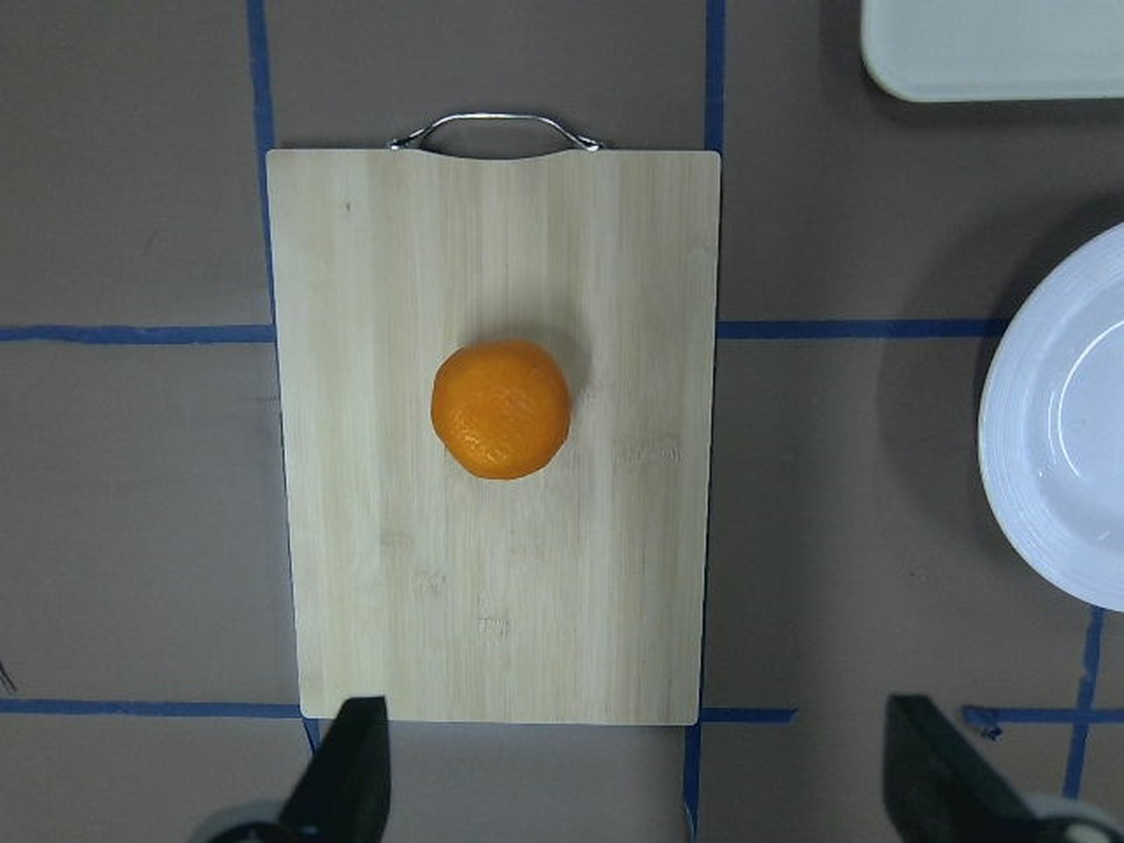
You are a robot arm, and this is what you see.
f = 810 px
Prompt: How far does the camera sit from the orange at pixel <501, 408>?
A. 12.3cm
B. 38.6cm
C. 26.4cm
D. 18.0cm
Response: B

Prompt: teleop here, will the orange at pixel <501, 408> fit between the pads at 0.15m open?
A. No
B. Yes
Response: B

